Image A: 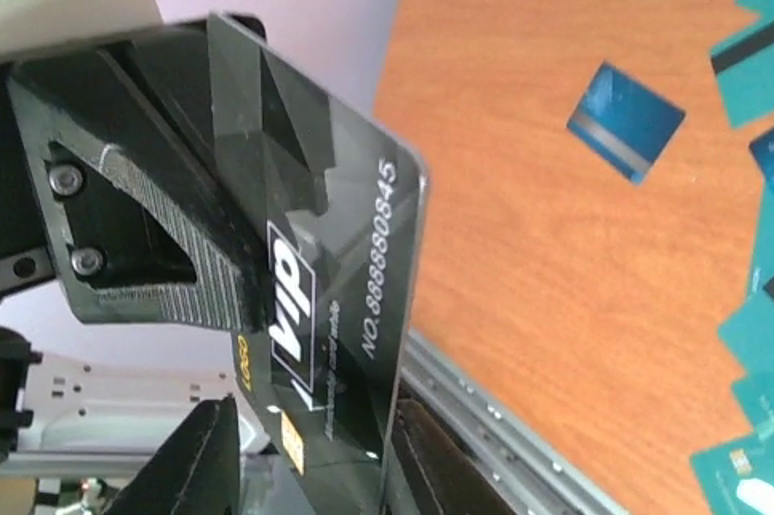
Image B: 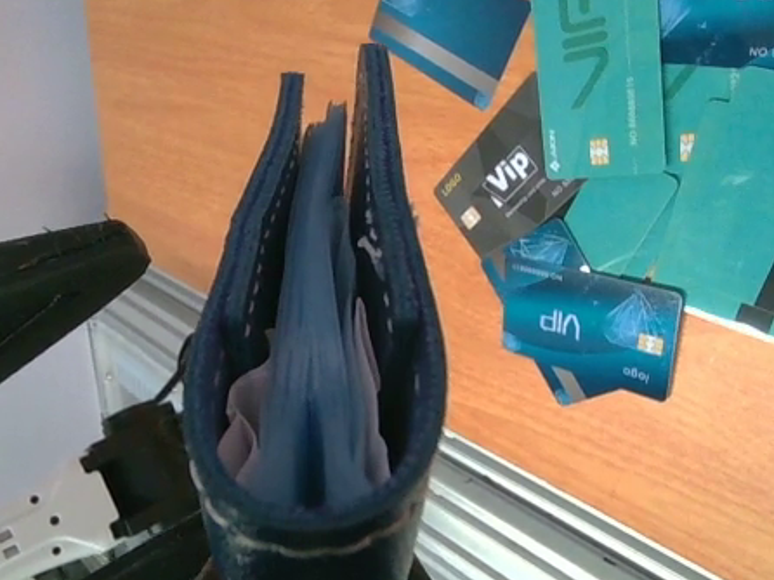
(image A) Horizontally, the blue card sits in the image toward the right.
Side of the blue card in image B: right.
